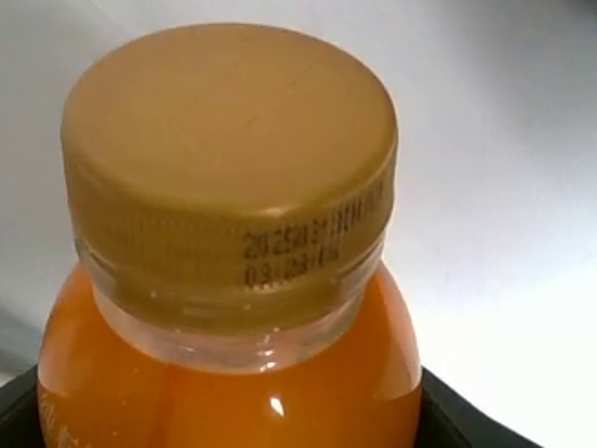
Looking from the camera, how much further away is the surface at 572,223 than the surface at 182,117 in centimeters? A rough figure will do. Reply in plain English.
22 centimetres more distance.
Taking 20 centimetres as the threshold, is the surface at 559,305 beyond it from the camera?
yes
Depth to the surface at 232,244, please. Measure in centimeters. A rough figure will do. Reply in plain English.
7 centimetres, roughly.
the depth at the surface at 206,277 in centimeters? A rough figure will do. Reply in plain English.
Roughly 7 centimetres from the viewpoint.
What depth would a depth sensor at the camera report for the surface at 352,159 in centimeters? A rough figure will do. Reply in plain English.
About 8 centimetres.
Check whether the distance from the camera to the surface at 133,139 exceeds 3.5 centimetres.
yes
